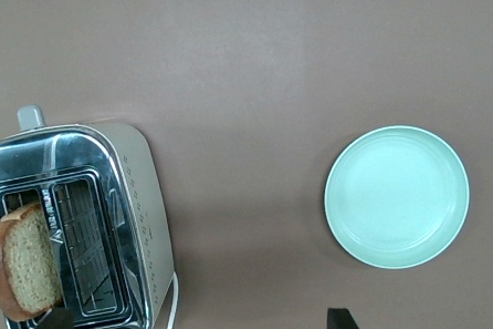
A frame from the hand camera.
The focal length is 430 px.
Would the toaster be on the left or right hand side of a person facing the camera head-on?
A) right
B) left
A
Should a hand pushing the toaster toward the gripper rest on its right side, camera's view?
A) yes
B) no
B
